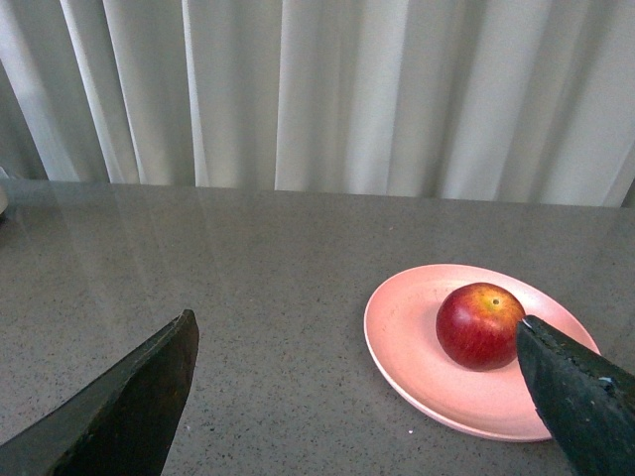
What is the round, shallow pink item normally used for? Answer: Serving or holding food
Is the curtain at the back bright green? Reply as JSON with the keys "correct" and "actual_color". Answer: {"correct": false, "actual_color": "light grey"}
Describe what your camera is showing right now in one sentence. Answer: A red apple sits on a pink plate on a dark grey speckled surface, with a pale curtain behind and two dark gripper fingers at the lower edges of the view.
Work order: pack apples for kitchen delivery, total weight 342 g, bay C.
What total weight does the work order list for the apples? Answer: 342 g
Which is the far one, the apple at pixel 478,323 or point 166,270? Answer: Point 166,270
